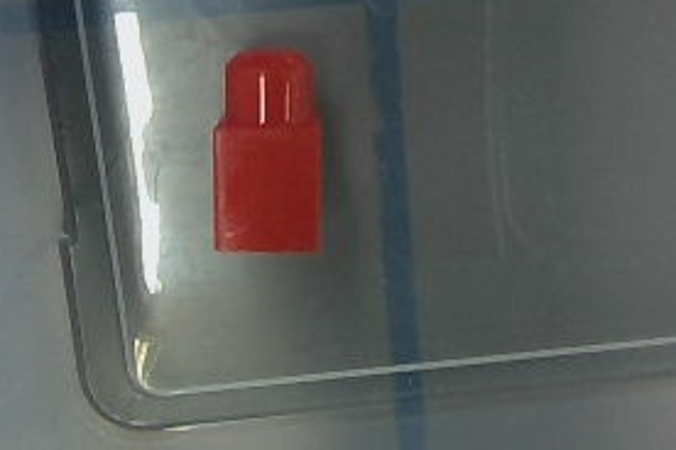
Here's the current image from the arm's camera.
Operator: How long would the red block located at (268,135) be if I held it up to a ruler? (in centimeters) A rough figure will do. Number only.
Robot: 6
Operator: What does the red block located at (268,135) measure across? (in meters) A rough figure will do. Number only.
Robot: 0.03
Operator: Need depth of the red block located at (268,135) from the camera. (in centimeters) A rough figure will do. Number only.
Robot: 32
